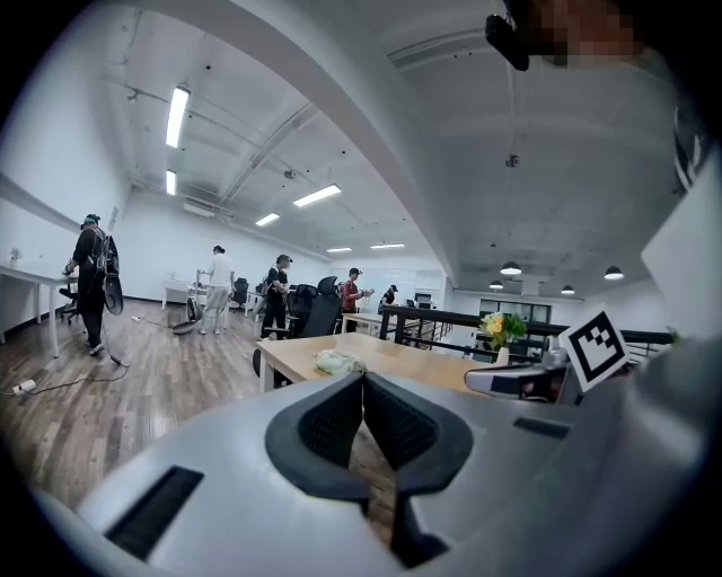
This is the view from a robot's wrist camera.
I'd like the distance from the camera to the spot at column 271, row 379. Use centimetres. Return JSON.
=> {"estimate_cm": 70.1}
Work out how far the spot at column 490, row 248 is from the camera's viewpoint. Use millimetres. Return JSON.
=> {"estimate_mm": 4566}
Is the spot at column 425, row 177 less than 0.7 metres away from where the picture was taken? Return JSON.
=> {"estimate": false}
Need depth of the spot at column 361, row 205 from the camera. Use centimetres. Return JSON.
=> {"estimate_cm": 458.2}
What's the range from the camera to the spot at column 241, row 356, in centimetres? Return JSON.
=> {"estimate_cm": 203.2}
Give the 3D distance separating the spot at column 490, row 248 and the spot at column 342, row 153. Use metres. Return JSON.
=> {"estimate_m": 4.991}
